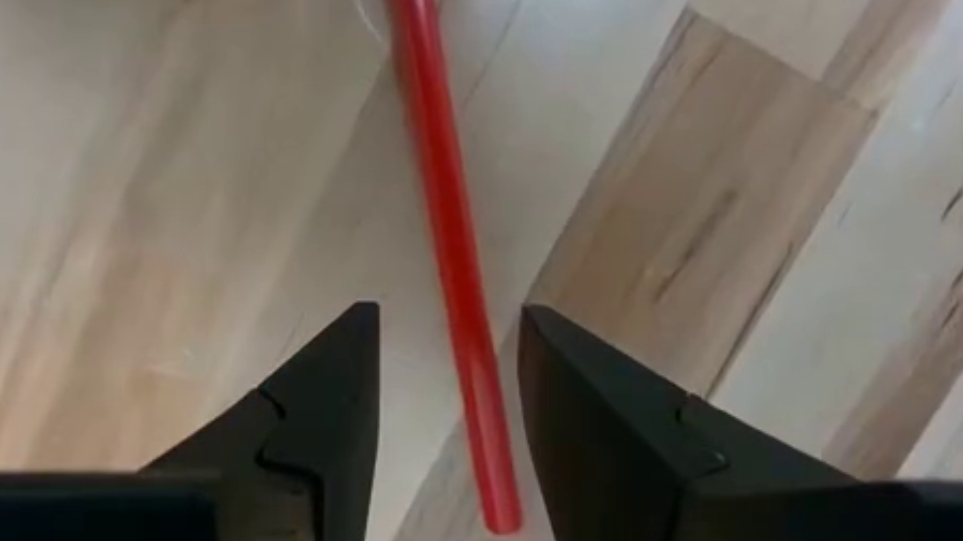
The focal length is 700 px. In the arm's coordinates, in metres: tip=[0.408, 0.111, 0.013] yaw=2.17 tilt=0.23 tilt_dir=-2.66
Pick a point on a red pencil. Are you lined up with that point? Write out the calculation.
Red pencil: pixel (425, 82)
Spot straight below the gripper: (449, 308)
Error right in the picture ≈ -0.005 m
Error up in the picture ≈ 0.041 m
Picture right, in the arm's axes = (cos(yaw), sin(yaw)) = (cos(2.17), sin(2.17)) = (-0.564, 0.826)
Picture up, in the arm's axes = (-sin(yaw), cos(yaw)) = (-0.826, -0.564)
Move = error right · picture right + error up · picture up = -0.005 · (-0.564, 0.826) + 0.041 · (-0.826, -0.564) = (-0.031, -0.027) m
Goal = tip + move = (0.408, 0.111) + (-0.031, -0.027) = (0.377, 0.084) m
Distance to move = √((-0.031)² + (-0.027)²) = 0.041 m
Lined up (within 0.02 m)? 0.041 ≥ 0.02, so no
